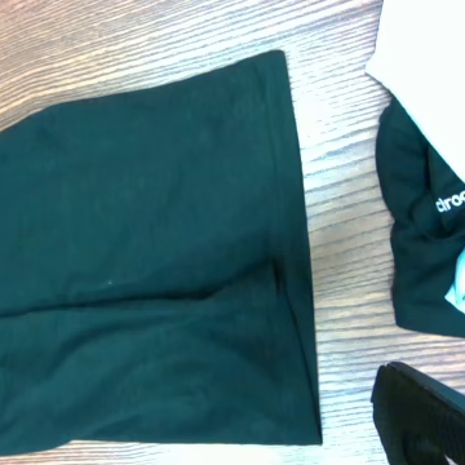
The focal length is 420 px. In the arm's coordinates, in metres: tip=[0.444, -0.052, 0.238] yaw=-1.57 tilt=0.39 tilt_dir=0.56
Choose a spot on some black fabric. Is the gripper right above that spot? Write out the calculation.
Black fabric: at (441, 212)
Where the gripper would land: (245, 246)
Offset right in the picture ~ 0.131 m
Offset up in the picture ~ 0.031 m
Picture right, in the arm's axes = (cos(yaw), sin(yaw)) = (cos(-1.57), sin(-1.57)) = (0.001, -1.000)
Picture up, in the arm's axes = (-sin(yaw), cos(yaw)) = (1.000, 0.001)
Move = offset right * picture right + offset up * picture up = 0.131 * (0.001, -1.000) + 0.031 * (1.000, 0.001) = (0.031, -0.131) m
New position = tip + move = (0.444, -0.052) + (0.031, -0.131) = (0.475, -0.183) m
Length of the move = sqrt(0.031**2 + (-0.131)**2) = 0.135 m
Lined up (within 0.02 m)? 0.135 >= 0.02, so no
